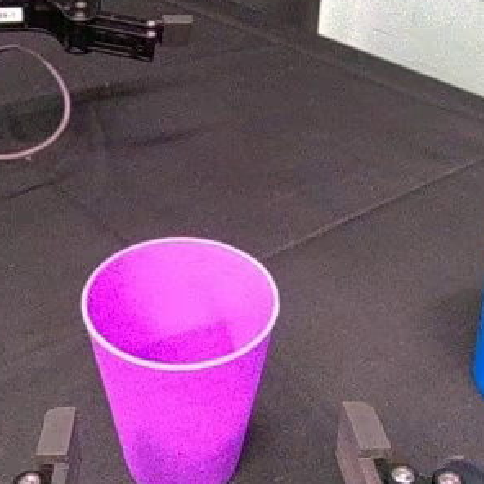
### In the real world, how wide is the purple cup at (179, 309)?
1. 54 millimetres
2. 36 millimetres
1

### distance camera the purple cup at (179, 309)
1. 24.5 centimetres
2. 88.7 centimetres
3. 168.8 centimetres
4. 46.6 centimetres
1

